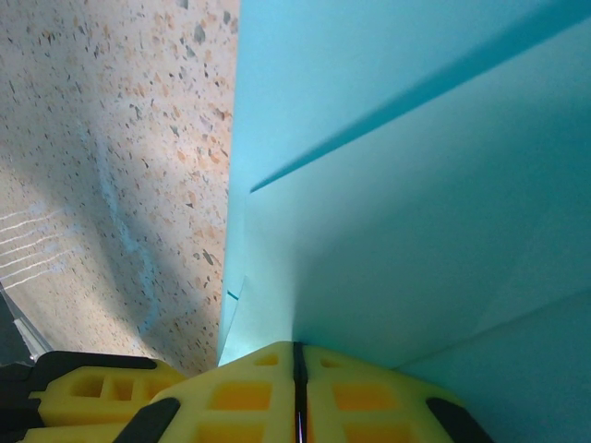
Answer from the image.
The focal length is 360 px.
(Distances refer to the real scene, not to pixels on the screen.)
The spot at (x=43, y=68) and the spot at (x=26, y=97) sit about 1.3 inches from each other.
Between the spot at (x=329, y=312) and the spot at (x=223, y=267), the lens is nearest to the spot at (x=329, y=312).
Seen from the camera, of the spot at (x=216, y=325) and the spot at (x=26, y=97) the further one is the spot at (x=26, y=97).
Comparing how far the spot at (x=135, y=276) and the spot at (x=218, y=355) are from the camera, the farther is the spot at (x=135, y=276).
Looking through the camera, the spot at (x=43, y=68) is about 5.1 inches away.
Measured in 3D, the distance from the spot at (x=135, y=276) to the spot at (x=329, y=312) is 4.1 inches.
Measured point to point, the spot at (x=218, y=355) and the spot at (x=223, y=267) are 1.7 inches apart.
